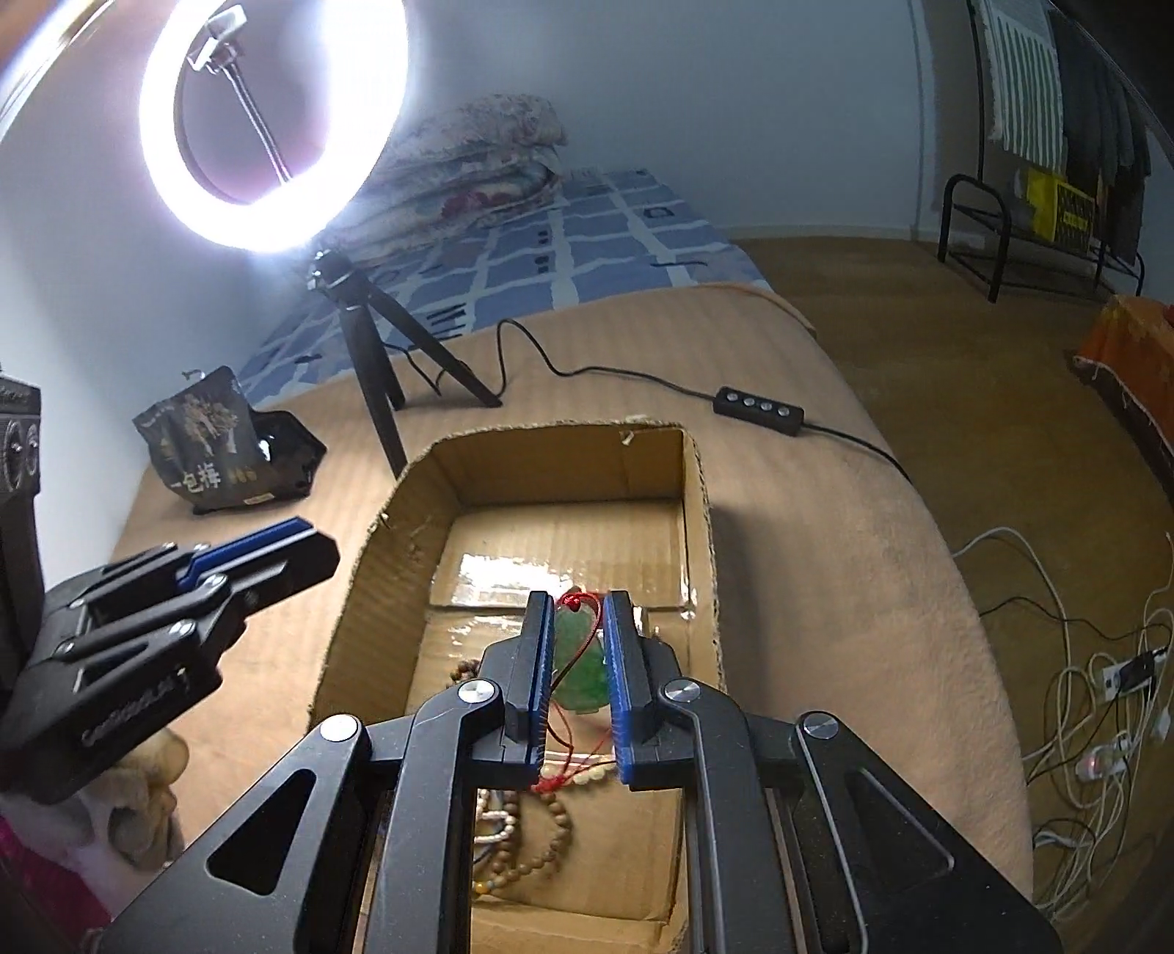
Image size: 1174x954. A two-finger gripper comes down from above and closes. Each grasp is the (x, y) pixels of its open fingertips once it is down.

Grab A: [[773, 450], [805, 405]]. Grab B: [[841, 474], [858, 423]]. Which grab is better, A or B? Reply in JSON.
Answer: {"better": "A", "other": "off_balance"}

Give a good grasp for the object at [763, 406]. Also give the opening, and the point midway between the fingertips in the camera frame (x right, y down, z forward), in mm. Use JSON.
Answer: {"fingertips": [[740, 437], [767, 394]], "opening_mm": 57, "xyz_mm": [134, -56, 322]}

